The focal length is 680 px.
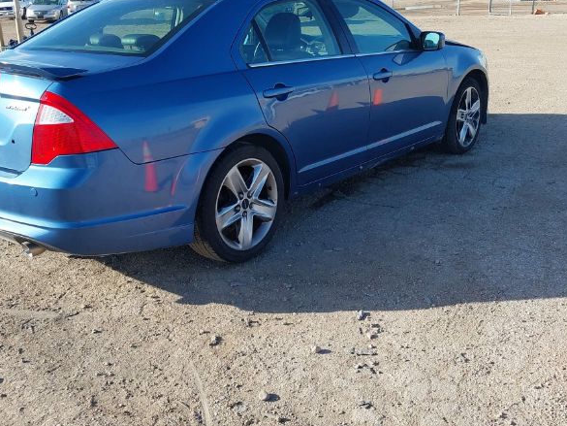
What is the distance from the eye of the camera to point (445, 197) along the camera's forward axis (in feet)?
17.6

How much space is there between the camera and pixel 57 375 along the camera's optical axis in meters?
3.08

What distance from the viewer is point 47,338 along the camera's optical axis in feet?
11.1

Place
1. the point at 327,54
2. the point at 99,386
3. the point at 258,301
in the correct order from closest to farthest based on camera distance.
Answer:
the point at 99,386 < the point at 258,301 < the point at 327,54

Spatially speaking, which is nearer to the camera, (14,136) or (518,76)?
(14,136)

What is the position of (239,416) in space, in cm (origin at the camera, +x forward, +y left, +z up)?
(283, 18, -83)

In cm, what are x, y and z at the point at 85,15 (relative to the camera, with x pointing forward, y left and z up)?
(458, 136, 136)

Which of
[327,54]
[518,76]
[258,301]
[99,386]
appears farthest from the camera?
[518,76]

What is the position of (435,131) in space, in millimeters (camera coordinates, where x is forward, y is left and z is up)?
(6027, -1329, 715)

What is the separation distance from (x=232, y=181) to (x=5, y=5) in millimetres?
40909

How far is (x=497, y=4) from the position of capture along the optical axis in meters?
37.5

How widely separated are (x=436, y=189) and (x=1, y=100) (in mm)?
3434

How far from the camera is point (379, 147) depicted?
5243 millimetres

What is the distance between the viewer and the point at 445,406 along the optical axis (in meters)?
2.89

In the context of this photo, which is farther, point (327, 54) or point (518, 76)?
point (518, 76)

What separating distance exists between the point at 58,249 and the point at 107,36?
1.45 metres

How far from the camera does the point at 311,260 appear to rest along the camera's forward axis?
14.0ft

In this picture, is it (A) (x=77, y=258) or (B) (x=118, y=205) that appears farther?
(A) (x=77, y=258)

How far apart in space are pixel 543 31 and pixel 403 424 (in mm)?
19870

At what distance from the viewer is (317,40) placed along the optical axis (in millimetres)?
4694

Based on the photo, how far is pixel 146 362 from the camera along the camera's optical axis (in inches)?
126

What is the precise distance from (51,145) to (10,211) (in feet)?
1.49

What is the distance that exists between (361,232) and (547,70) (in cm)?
870
